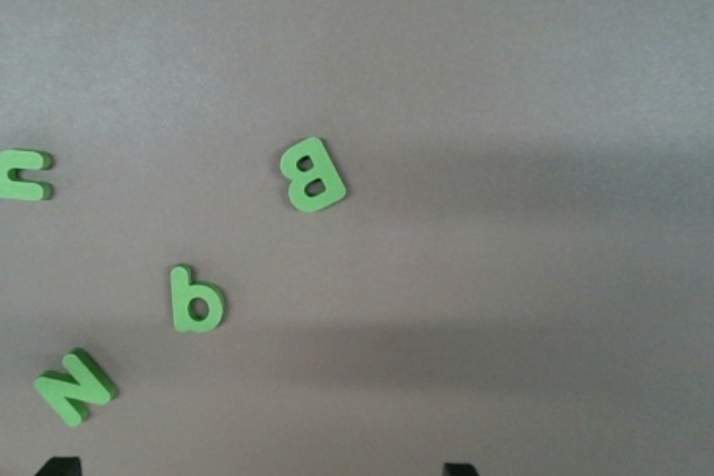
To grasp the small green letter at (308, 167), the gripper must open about 2.2 cm.
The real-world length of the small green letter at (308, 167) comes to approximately 3.1 cm.
